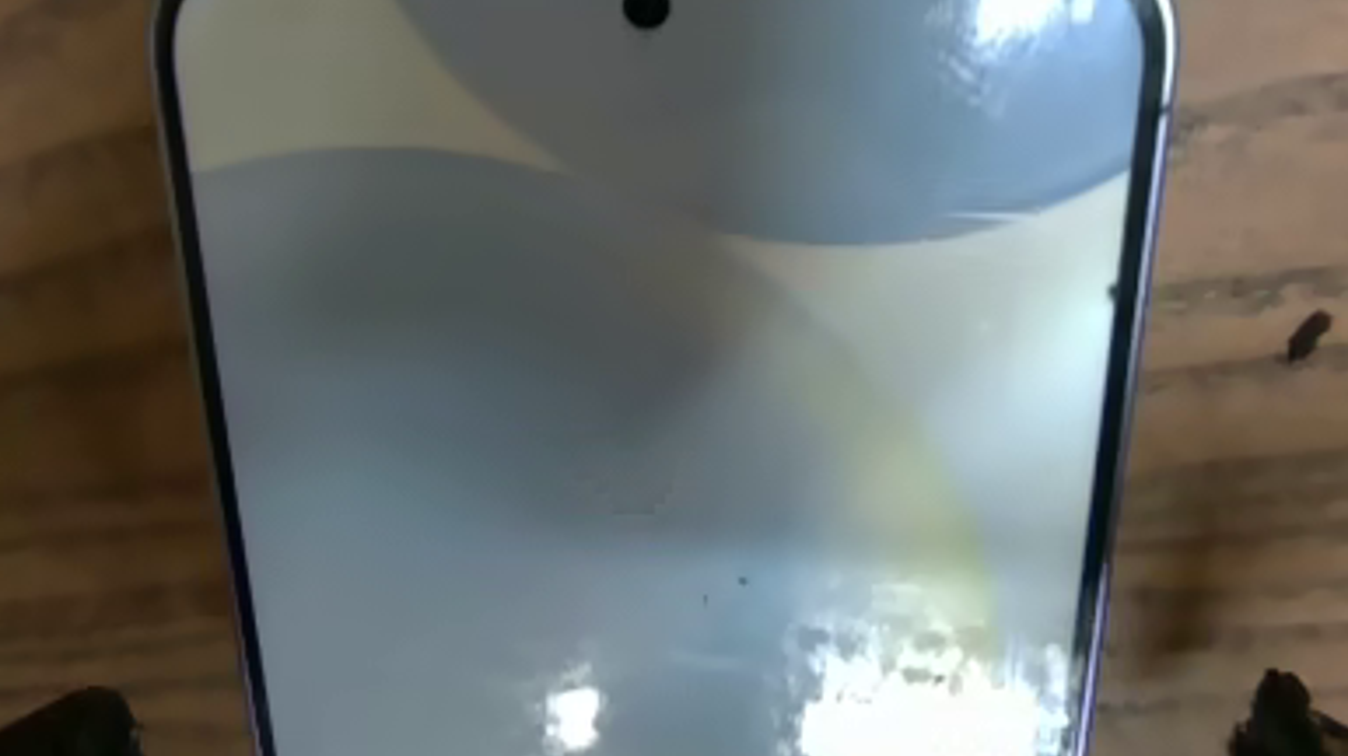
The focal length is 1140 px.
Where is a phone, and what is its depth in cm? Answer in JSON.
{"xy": [674, 425], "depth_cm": 9.2}
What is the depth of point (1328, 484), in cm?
10.0
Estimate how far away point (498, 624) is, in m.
0.10
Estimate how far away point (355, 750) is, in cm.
10.4
